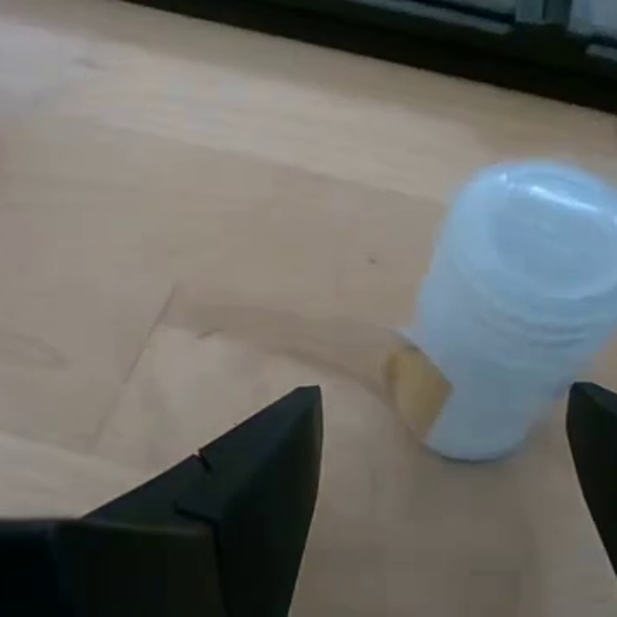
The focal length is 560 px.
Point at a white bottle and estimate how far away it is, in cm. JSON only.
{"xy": [521, 309], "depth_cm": 7.7}
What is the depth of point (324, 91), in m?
0.188
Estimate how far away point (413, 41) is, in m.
0.194
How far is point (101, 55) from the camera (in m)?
0.188
